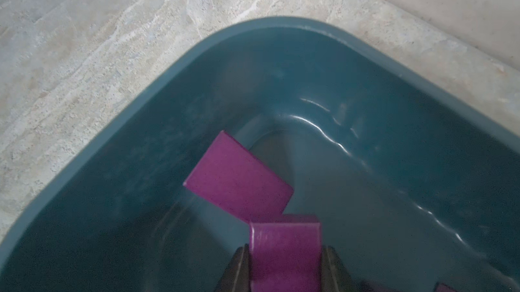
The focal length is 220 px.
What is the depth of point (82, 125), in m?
0.161
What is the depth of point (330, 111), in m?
0.145
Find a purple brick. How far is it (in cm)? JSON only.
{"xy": [284, 239], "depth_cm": 8.2}
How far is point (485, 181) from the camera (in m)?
0.104
